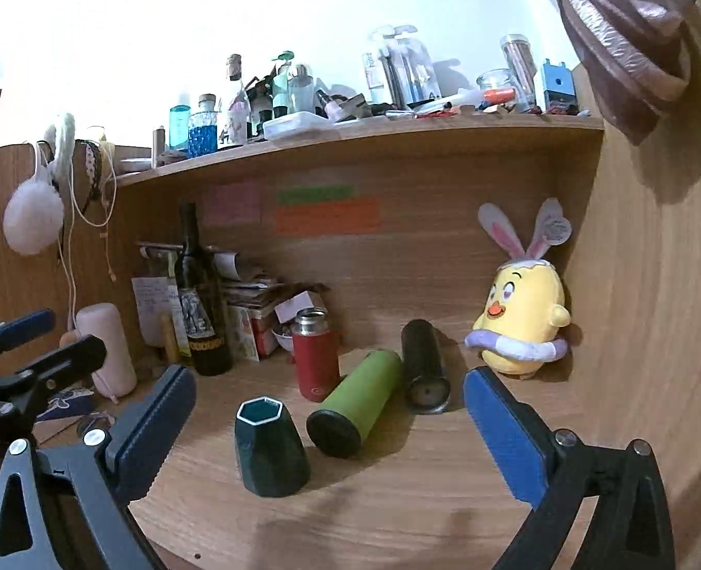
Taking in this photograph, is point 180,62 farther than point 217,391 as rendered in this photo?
Yes

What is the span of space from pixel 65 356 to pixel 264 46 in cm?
71.8

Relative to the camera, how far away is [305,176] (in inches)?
22.87

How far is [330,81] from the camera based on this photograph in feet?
1.760

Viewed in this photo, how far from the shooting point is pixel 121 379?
1.342 ft

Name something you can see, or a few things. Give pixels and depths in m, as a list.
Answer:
- black cap [334,433]: 0.316 m
- wooden desktop [386,516]: 0.237 m
- black cylindrical flask [423,366]: 0.404 m
- dark wine bottle [200,309]: 0.480 m

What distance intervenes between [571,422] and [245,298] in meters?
0.552

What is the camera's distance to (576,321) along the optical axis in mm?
389

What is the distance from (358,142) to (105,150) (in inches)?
17.59

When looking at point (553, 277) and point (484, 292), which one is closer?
point (553, 277)

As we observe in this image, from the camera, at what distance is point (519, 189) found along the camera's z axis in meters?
0.493

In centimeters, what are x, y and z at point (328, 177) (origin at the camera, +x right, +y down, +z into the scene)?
(-3.9, -20.1, 57.1)

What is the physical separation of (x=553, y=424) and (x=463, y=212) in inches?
14.86

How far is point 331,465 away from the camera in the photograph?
31.2 cm

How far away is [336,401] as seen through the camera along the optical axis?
33.3cm

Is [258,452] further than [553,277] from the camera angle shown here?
No

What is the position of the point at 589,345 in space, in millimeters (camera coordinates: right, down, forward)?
(329, 83, 340)

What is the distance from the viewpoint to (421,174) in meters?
0.532
